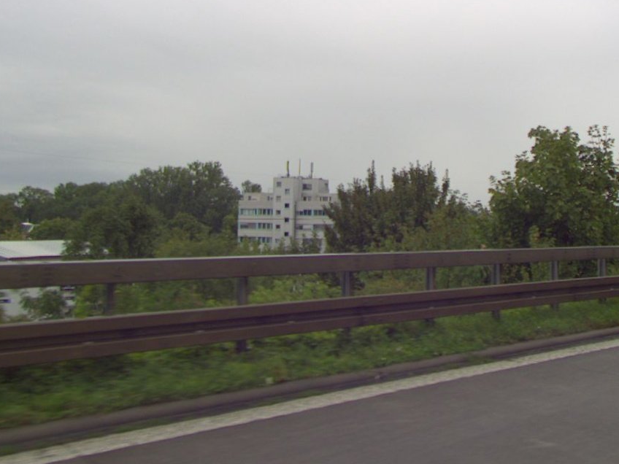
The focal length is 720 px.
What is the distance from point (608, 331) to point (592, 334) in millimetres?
420

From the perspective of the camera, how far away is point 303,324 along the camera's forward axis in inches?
275

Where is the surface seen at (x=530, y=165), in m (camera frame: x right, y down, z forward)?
(6.16, -1.80, 19.92)

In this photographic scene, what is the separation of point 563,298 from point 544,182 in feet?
32.7

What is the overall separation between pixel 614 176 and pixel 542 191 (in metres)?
2.81

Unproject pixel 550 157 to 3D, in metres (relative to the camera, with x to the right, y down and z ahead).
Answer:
(6.10, -1.81, 17.99)

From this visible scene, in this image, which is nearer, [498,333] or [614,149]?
[498,333]

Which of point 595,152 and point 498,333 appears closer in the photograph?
point 498,333

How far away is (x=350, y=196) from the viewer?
80.1ft

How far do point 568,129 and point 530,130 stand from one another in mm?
1623

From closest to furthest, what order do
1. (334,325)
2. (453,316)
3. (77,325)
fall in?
1. (77,325)
2. (334,325)
3. (453,316)

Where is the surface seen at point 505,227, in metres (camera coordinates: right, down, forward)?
(5.02, -0.11, 18.30)

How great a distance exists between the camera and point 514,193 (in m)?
18.1

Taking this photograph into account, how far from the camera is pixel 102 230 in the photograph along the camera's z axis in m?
24.9

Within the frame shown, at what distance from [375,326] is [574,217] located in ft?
36.1

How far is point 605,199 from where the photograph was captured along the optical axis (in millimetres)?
18364

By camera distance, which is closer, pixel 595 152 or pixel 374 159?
pixel 595 152

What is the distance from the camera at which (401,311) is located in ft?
25.6

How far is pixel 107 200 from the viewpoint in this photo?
25.1 meters

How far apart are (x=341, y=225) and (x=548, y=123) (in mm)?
7573

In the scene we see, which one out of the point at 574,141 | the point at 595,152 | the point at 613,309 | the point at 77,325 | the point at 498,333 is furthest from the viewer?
the point at 595,152

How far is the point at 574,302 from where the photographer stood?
36.0 ft

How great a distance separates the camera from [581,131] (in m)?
19.3
